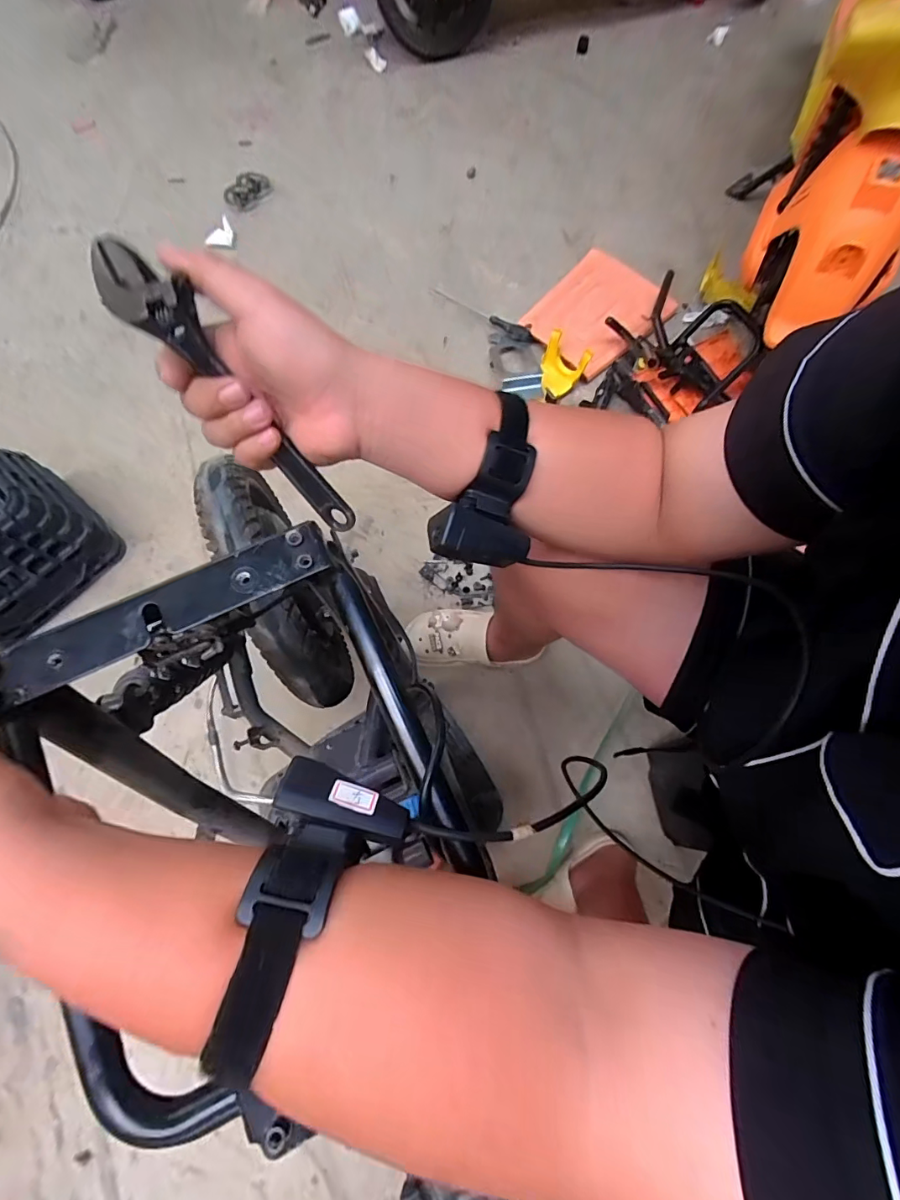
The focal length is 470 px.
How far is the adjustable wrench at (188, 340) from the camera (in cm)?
28.7
